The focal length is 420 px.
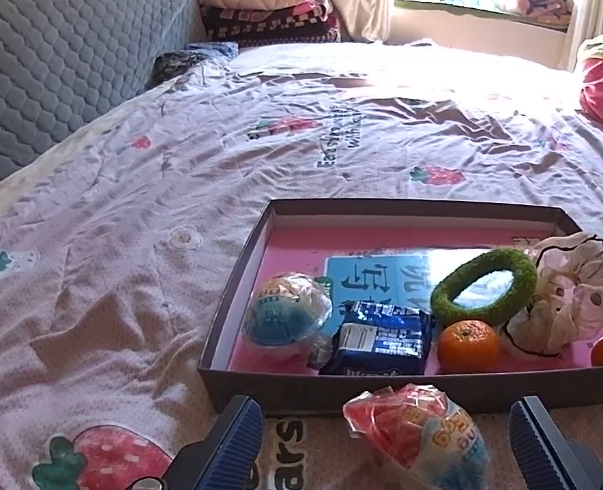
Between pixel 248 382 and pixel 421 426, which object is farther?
pixel 248 382

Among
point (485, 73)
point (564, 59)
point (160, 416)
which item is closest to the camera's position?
point (160, 416)

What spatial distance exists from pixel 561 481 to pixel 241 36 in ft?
6.649

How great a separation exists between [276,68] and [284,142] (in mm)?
698

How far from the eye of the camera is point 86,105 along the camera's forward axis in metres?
0.910

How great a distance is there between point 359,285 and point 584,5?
306.6 cm

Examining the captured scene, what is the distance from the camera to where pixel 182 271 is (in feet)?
1.215

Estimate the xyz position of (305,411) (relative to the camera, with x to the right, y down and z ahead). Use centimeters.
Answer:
(0.0, 9.8, 23.8)

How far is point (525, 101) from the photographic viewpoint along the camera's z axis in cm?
81.9

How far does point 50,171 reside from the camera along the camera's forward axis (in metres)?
0.608

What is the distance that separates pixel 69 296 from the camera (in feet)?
1.114

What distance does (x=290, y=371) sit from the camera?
25.7 centimetres

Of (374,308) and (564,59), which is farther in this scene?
(564,59)

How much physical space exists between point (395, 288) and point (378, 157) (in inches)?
11.04

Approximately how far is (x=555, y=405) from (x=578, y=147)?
1.865 feet

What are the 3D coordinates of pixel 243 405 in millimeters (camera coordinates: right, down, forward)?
(-17, 43, 108)

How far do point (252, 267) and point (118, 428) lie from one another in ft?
0.577

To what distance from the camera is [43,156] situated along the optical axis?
2.341ft

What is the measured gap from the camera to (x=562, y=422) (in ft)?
0.670

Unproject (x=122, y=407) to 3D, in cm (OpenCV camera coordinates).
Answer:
(-12.4, 10.2, 24.9)

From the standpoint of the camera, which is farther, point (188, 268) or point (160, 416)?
point (188, 268)

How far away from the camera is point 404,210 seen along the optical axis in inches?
16.10

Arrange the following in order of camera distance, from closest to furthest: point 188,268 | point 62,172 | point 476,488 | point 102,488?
point 476,488 < point 102,488 < point 188,268 < point 62,172
